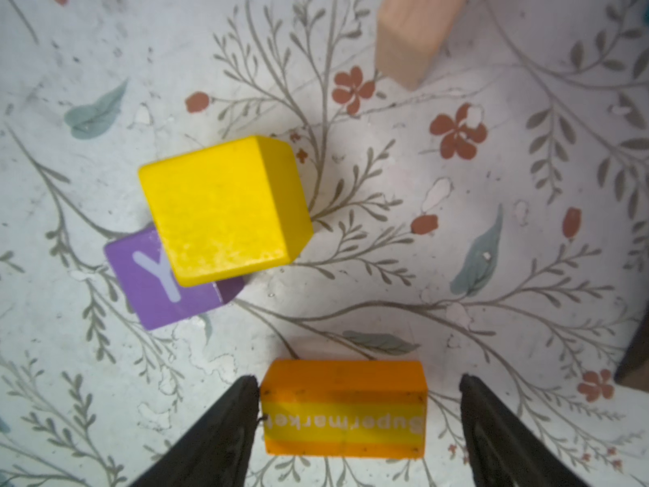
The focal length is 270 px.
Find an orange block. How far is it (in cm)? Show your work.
Pixel: (339, 408)
Edges: (262, 407), (426, 410)
Size in the image = sqrt((426 - 262)^2 + (410 - 407)^2) = 164 px
Actual size: about 5.6 cm
Distance = focal length * actual size / size in the image = 270 * 5.6 / 164 = 9.2 cm
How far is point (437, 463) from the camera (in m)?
0.115
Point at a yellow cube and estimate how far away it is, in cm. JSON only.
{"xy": [226, 200], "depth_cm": 6.3}
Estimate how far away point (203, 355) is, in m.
0.107
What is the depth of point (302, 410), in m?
0.094
